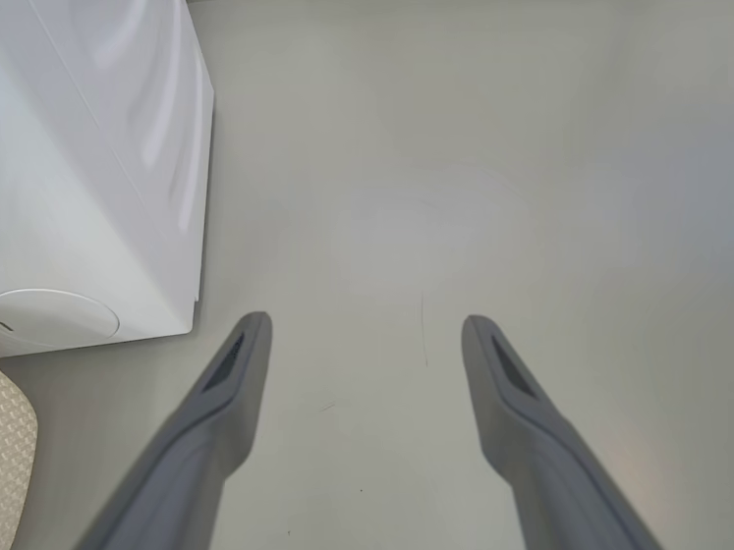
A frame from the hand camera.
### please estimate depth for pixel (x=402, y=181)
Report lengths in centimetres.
57.0 cm

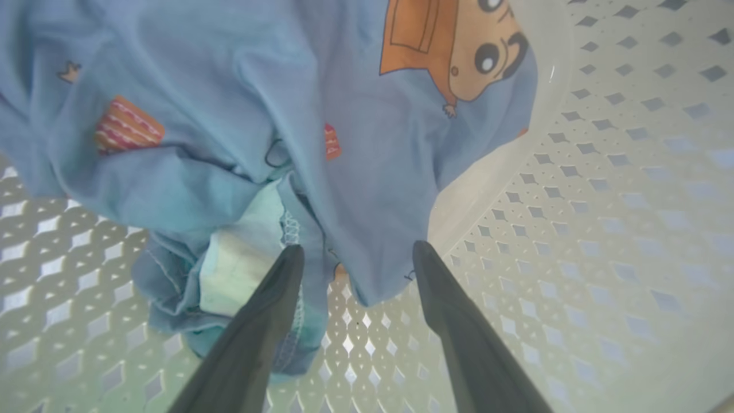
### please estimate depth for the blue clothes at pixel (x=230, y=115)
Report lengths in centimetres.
8.0 cm

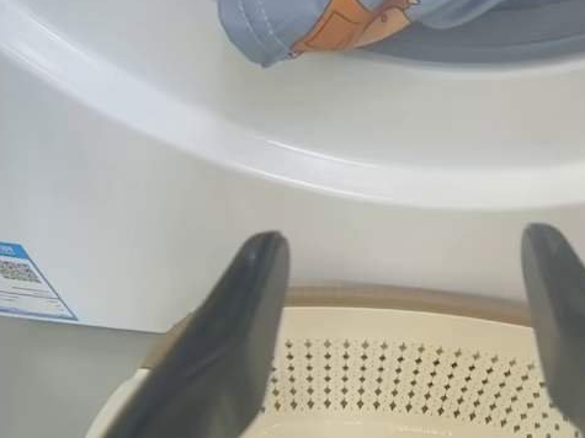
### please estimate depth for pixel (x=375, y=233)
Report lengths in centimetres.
31.2 cm

